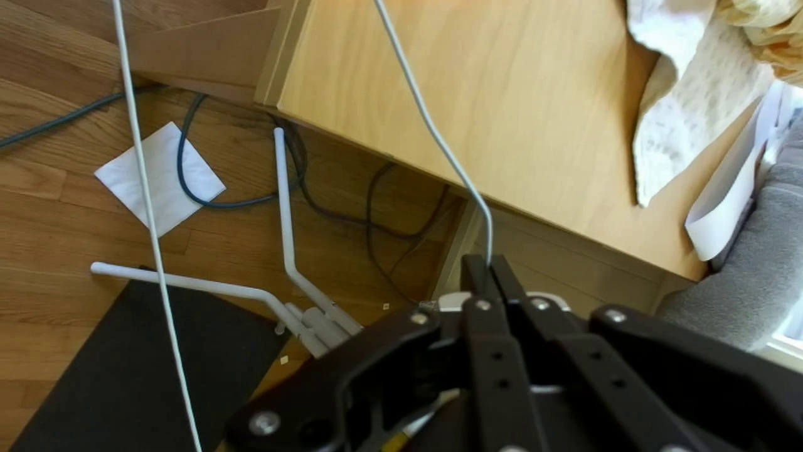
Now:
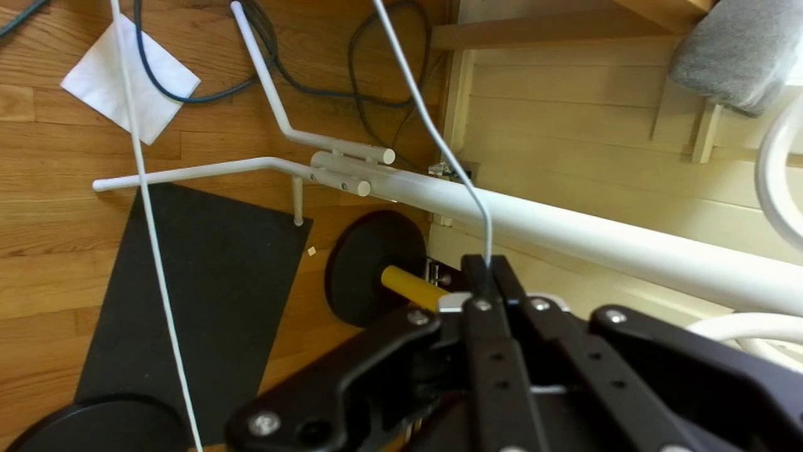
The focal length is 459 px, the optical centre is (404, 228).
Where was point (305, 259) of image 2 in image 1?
[275, 366]
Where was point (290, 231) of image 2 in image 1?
[269, 338]
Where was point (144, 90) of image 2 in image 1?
[170, 189]
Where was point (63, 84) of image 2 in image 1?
[96, 172]
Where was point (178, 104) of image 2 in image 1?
[198, 206]
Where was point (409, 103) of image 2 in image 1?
[416, 237]
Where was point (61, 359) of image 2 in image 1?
out of view
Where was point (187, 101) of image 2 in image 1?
[207, 204]
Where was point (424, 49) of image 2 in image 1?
[441, 194]
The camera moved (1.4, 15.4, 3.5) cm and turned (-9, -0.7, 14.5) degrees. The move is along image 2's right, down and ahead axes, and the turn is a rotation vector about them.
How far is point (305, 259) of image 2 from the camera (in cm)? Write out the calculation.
Match in image 1: (275, 366)
Lens distortion: small
Without the rotation = (275, 366) rotated by (9, 0.7, -14.5) degrees = (314, 316)
Disparity in y = 316 − 259 = 57 px
Pixels from centre = 316 − 228 = 88 px
Depth = (focal length × move down − pixels from centre × move ahead) ÷ disparity = (459 × 15.4 − 88 × 3.5) ÷ 57 = (7068.6 − 308) ÷ 57 = 6760.6 ÷ 57 = 118.6 cm
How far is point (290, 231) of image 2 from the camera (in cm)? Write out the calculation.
Match in image 1: (269, 338)
Lens distortion: small
Without the rotation = (269, 338) rotated by (9, 0.7, -14.5) degrees = (301, 293)
Disparity in y = 293 − 231 = 62 px
Pixels from centre = 293 − 228 = 65 px
Depth = (focal length × move down − pixels from centre × move ahead) ÷ disparity = (459 × 15.4 − 65 × 3.5) ÷ 62 = (7068.6 − 227.5) ÷ 62 = 6841.1 ÷ 62 = 110.3 cm
